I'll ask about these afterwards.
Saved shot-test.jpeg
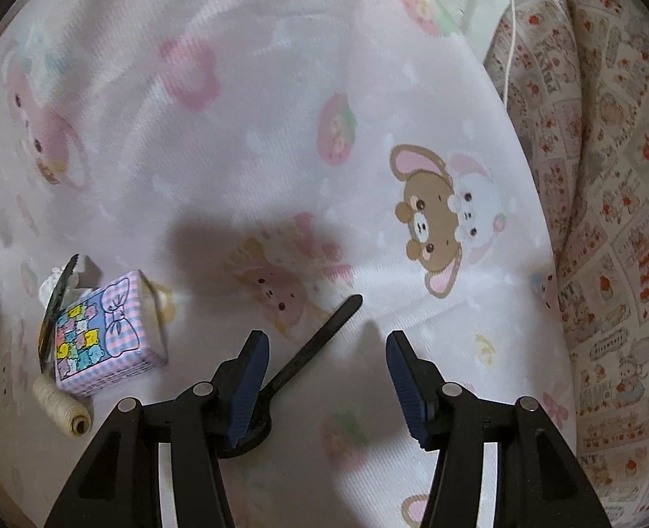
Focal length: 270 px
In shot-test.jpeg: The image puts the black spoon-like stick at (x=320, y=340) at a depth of 14cm.
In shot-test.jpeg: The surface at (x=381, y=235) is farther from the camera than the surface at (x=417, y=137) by 3cm.
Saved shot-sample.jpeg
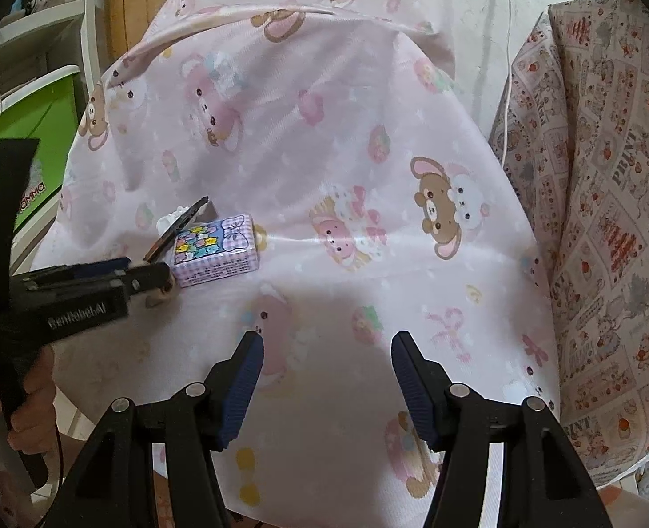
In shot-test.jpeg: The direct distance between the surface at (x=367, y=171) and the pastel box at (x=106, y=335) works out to 16cm.
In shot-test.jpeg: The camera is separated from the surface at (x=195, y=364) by 13cm.
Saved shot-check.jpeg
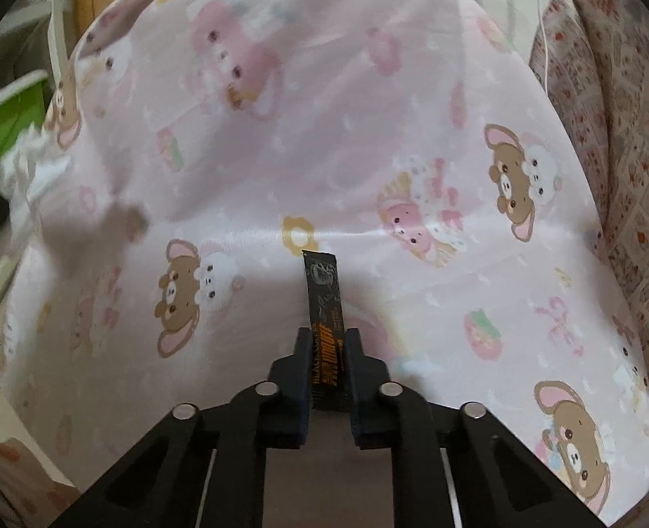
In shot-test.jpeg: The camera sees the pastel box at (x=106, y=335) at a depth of 10cm.
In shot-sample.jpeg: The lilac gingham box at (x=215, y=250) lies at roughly 21cm from the camera.
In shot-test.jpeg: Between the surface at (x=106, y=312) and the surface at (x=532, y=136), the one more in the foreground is the surface at (x=106, y=312).
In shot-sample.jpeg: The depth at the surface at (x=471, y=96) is 29cm.
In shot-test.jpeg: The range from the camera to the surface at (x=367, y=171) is 13cm.
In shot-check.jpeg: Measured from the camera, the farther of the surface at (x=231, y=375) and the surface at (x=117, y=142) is the surface at (x=117, y=142).
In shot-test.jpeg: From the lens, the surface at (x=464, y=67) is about 9cm away.
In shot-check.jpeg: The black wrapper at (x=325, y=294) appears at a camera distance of 15cm.
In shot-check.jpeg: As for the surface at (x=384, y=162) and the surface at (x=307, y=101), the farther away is the surface at (x=384, y=162).
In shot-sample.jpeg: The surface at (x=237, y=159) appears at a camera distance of 21cm.
